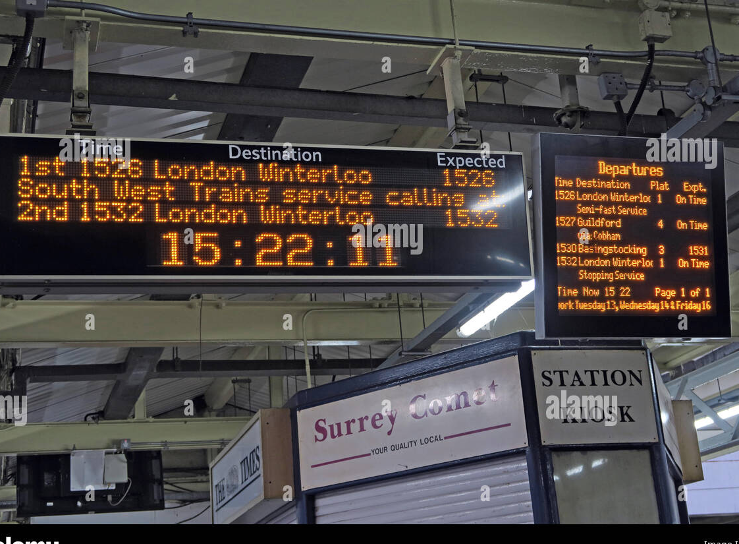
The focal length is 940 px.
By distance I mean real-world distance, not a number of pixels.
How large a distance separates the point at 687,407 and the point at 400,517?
2.70m

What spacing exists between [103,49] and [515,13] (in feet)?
8.98

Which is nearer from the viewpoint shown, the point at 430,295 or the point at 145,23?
the point at 145,23

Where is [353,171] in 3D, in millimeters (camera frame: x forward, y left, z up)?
(4578, 78, 491)

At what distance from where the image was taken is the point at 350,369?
42.1ft

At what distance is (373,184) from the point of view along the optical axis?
180 inches

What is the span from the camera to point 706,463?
1782 cm

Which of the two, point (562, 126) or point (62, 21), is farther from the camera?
point (562, 126)

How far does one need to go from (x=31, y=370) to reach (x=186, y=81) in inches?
279

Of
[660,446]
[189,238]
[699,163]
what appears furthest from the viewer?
[660,446]

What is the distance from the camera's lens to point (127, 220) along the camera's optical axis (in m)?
4.24

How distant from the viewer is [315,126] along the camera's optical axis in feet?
27.2

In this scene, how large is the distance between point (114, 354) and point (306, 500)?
819cm

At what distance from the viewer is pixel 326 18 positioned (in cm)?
534

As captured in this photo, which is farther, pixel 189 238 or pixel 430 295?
pixel 430 295

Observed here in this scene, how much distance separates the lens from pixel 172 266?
4.24 meters

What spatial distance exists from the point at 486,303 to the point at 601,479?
238 cm

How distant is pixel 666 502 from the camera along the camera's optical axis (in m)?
5.98

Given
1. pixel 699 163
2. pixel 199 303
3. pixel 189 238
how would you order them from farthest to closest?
pixel 199 303 > pixel 699 163 > pixel 189 238

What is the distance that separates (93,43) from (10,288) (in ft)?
5.25

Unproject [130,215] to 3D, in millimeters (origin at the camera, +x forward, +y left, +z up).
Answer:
(4243, 1073, 252)

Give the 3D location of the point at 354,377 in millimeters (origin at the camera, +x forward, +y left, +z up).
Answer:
(6948, 114, -779)

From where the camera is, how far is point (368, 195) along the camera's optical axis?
4550 millimetres
